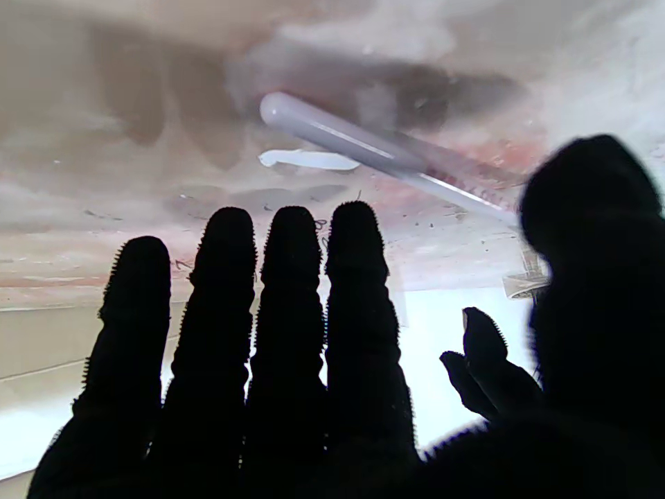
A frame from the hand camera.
Q: If I'm looking through this camera, how far away is the pale rod at (350, 142)?
A: 0.115 meters
Q: I want to know how far point (204, 135) is from the camera.
A: 0.104 meters
Q: Could you estimate how far point (63, 260) is from the camera?
A: 0.203 meters
Q: Judging from the image, how far is point (204, 135) from the pale rod at (350, 142)?
A: 0.043 meters
Q: I'm trying to figure out if point (556, 24) or point (469, 394) is closer to the camera. Which?
A: point (556, 24)
